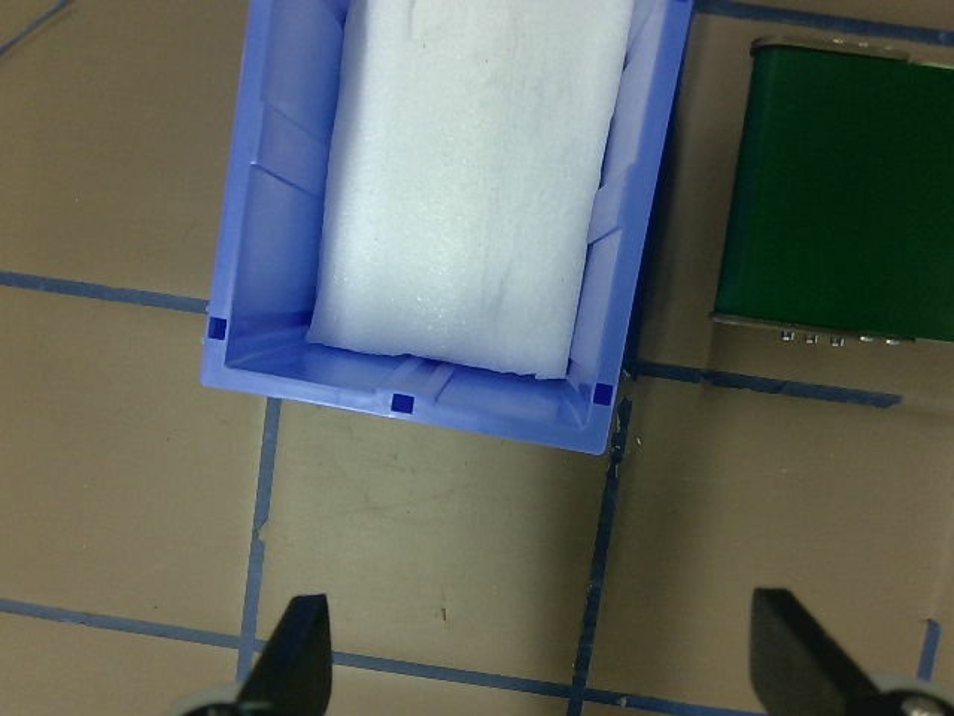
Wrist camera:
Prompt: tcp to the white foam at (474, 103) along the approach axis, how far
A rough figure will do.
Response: Approximately 29 centimetres

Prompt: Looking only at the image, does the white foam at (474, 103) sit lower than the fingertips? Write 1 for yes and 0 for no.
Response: 0

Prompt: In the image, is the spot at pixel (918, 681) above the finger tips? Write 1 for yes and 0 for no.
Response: 0

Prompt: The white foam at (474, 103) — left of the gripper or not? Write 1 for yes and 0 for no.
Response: 1

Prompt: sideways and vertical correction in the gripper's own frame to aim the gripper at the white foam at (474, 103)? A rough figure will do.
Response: 2 centimetres left, 18 centimetres up

